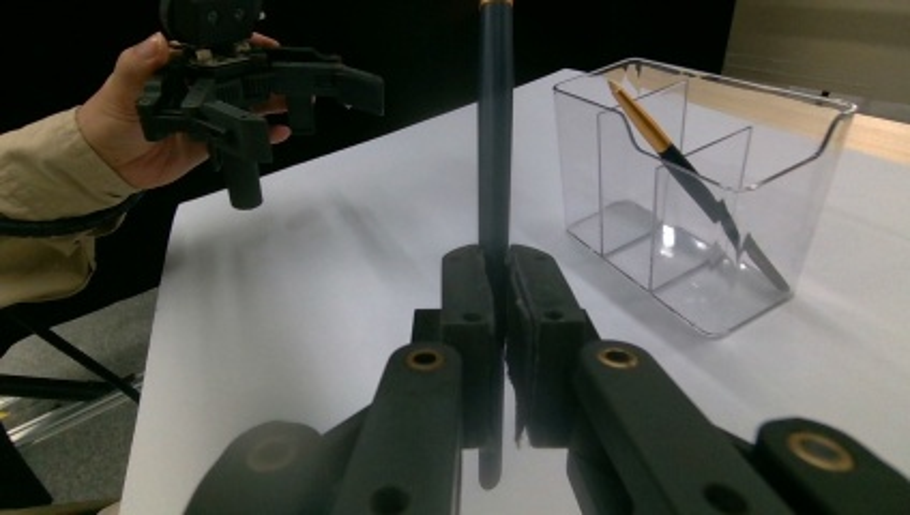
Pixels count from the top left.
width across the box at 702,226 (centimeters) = 12.8
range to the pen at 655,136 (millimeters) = 201
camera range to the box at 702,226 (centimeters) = 19.9
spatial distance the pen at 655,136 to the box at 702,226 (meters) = 0.044
